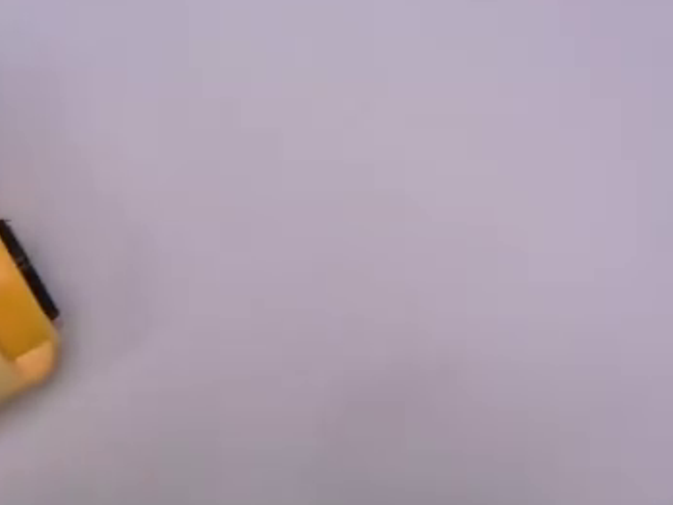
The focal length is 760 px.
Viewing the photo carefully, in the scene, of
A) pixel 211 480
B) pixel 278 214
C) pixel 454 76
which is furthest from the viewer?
pixel 454 76

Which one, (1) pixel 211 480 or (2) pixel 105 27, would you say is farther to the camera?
(2) pixel 105 27

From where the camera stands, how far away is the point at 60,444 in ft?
0.579

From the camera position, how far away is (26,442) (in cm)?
17.5

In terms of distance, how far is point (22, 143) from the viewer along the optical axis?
19.2cm

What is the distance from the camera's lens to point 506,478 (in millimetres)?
201

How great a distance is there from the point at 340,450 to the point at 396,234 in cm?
6.0

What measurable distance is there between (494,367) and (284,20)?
0.114m

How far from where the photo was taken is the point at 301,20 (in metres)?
0.220

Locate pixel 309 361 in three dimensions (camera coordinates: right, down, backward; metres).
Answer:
(-0.007, 0.028, -0.196)

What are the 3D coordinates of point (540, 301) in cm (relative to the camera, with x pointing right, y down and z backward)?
(5.7, 1.4, -21.6)

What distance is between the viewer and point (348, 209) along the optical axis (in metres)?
0.209

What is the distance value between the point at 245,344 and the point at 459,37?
0.367 feet

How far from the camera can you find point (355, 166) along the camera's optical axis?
0.213 m

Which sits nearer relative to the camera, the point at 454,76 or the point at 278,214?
the point at 278,214

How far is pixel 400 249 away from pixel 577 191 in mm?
58

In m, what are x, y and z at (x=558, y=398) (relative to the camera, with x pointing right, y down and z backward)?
(0.061, 0.040, -0.211)

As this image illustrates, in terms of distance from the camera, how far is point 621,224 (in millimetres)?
228

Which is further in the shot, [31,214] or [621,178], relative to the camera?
[621,178]

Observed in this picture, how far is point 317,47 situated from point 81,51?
0.214ft

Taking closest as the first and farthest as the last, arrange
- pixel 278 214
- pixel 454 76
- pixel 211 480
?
pixel 211 480 → pixel 278 214 → pixel 454 76

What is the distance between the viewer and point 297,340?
197 mm

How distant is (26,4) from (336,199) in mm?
99
